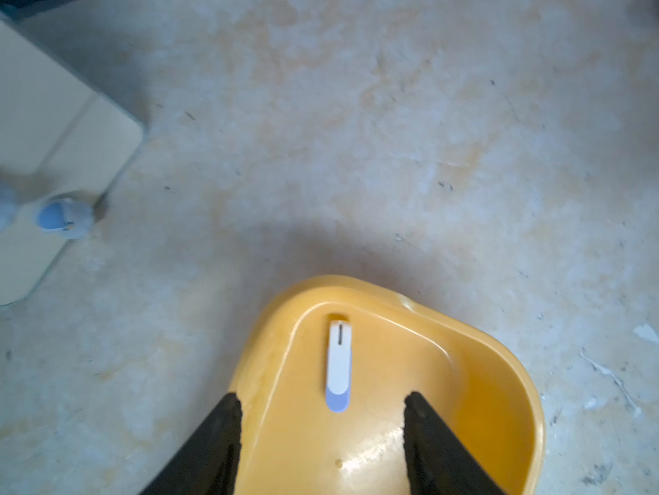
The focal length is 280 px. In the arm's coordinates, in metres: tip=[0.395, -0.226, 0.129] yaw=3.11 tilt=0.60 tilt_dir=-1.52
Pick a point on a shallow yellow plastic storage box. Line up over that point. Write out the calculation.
Shallow yellow plastic storage box: at (310, 451)
Going straight down, the gripper lands at: (336, 344)
Offset right in the image ≈ -0.019 m
Offset up in the image ≈ -0.073 m
Image right, in the arm's axes = (cos(yaw), sin(yaw)) = (cos(3.11), sin(3.11)) = (-1.000, 0.032)
Image up, in the arm's axes = (-sin(yaw), cos(yaw)) = (-0.032, -1.000)
Move = offset right × image right + offset up × image up = -0.019 × (-1.000, 0.032) + (-0.073) × (-0.032, -1.000) = (0.021, 0.072) m
Goal = tip + move = (0.395, -0.226) + (0.021, 0.072) = (0.416, -0.154) m
Length of the move = √(0.021² + 0.072²) = 0.075 m
Lined up to begin with (within 0.02 m)? 0.075 ≥ 0.02, so no
